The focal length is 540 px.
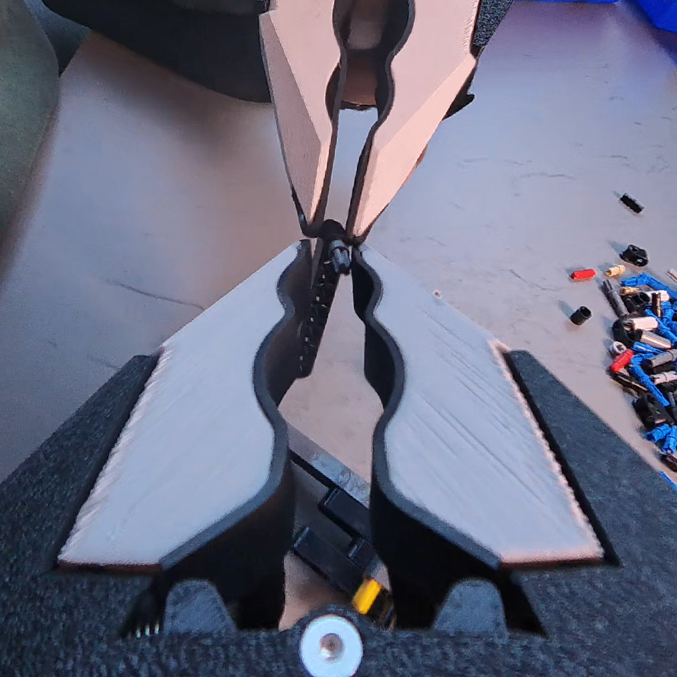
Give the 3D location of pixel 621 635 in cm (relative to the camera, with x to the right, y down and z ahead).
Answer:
(3.0, 3.1, 5.9)

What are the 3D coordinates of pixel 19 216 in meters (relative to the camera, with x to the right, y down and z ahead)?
(-0.139, -0.055, 0.232)

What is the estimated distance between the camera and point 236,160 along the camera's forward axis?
28.5 centimetres

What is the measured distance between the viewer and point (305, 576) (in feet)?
0.624

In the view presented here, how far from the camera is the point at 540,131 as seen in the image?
380 millimetres

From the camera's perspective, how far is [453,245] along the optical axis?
295 millimetres

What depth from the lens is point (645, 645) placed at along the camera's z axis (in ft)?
0.191

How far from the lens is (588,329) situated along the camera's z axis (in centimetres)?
28.9

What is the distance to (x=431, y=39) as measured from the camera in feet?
0.495

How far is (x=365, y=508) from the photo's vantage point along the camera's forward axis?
188mm

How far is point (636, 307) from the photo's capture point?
299mm
